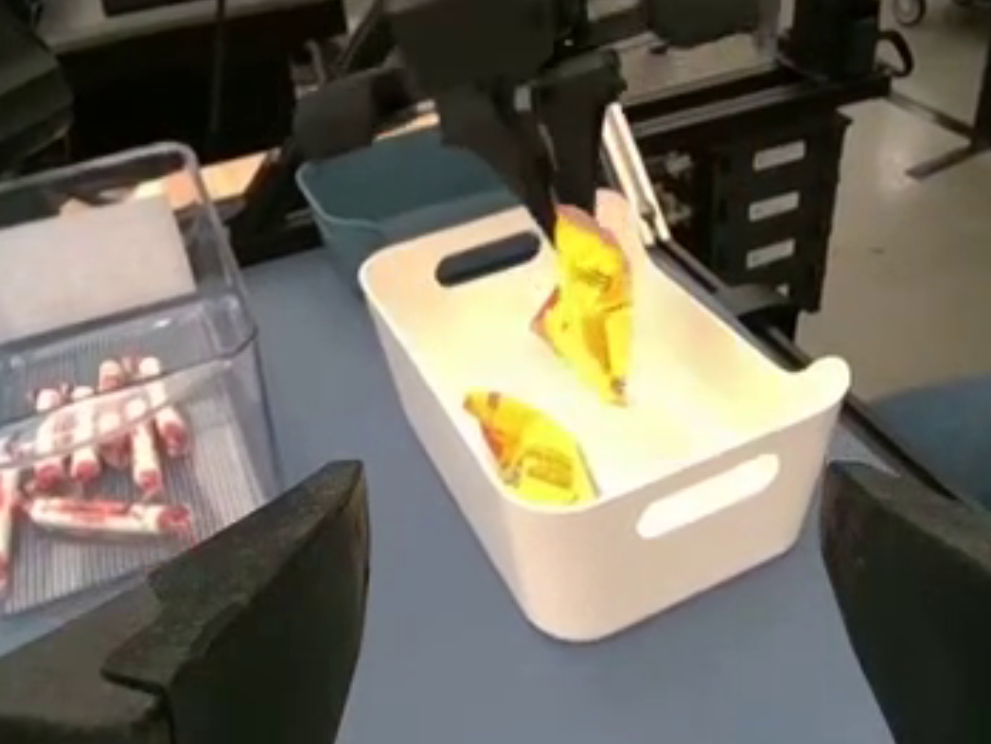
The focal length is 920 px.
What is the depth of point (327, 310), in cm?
55.1
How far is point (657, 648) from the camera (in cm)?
34.1
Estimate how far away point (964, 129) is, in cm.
251.7
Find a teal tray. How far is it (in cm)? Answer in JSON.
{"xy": [396, 188], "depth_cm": 59.0}
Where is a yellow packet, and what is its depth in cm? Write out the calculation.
Pixel: (589, 308)
Edges: (584, 214), (584, 381)
Size in the image = 381 - 214 = 167 px
True size ≈ 6.8 cm
Distance from the camera = focal length × true size / size in the image = 920 × 6.8 / 167 = 37.5 cm
